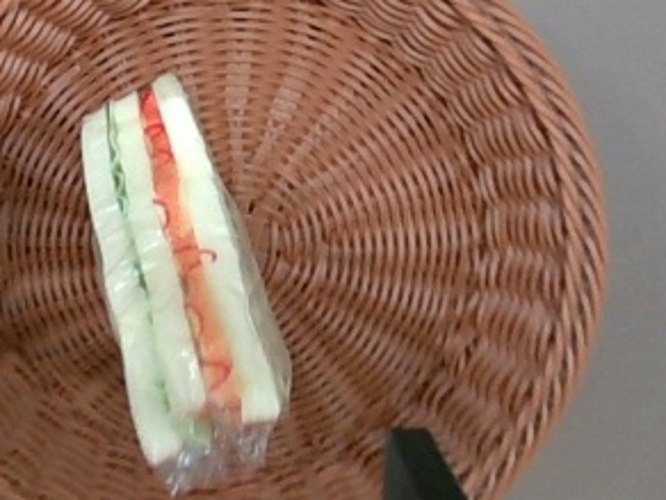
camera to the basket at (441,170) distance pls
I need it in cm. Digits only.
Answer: 40.0
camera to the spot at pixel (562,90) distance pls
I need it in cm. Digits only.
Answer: 35.2
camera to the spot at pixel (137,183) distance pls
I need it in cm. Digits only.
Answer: 32.6
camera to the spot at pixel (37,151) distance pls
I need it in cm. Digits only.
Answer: 37.6
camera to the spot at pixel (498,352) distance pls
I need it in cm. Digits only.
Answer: 40.1
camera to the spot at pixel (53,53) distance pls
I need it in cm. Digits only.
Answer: 36.2
